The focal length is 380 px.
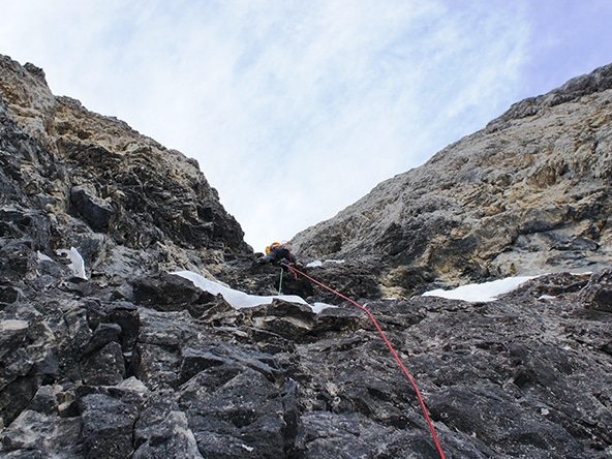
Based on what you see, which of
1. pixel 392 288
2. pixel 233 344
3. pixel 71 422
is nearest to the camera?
pixel 71 422

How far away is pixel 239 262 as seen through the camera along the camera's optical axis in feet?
56.2

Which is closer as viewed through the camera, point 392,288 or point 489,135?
point 392,288

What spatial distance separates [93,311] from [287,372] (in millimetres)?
2298

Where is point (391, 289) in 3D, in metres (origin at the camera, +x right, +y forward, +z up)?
(3.55, 15.97, -2.54)

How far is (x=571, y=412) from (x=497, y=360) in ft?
3.01

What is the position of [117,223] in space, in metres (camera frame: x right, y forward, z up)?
(-6.73, 13.11, 0.20)

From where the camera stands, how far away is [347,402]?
412cm

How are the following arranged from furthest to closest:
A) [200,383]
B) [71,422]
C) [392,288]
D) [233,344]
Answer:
[392,288]
[233,344]
[200,383]
[71,422]

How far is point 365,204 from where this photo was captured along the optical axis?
88.4 feet

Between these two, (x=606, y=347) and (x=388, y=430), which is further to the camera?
(x=606, y=347)

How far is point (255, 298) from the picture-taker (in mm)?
7168

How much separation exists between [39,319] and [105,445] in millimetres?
1630

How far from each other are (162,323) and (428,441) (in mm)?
3319

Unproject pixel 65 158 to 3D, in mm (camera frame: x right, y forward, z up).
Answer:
(-10724, 16316, 3153)

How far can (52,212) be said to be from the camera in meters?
10.6

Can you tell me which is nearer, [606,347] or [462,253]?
[606,347]

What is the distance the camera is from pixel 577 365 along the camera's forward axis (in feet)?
16.1

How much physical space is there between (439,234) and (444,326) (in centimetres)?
1205

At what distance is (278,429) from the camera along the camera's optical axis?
3.20 m

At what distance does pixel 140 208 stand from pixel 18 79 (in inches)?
345

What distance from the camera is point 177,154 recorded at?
21994mm

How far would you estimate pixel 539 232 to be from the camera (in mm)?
15106
